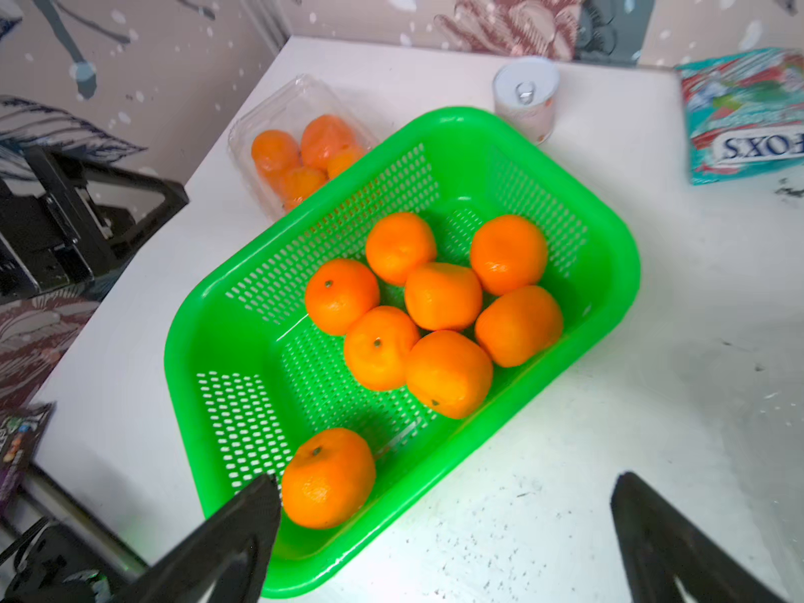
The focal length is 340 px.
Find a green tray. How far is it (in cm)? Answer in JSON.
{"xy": [174, 339], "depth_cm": 31.2}
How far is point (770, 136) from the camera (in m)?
0.343
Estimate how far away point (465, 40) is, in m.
0.540
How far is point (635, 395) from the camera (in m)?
0.307
